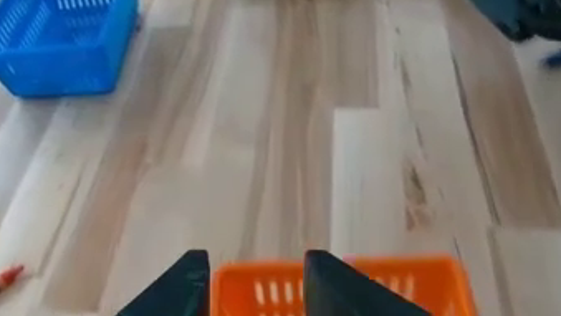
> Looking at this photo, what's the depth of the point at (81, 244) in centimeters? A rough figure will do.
33cm.
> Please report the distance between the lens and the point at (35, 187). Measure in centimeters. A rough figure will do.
37cm.
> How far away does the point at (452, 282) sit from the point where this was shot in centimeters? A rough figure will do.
24cm.
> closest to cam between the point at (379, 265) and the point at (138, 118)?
The point at (379, 265).
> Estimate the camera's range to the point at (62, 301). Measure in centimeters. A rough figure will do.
30cm.
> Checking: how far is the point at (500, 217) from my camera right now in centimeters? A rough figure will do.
33cm.
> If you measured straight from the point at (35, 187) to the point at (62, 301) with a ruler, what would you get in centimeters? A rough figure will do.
10cm.
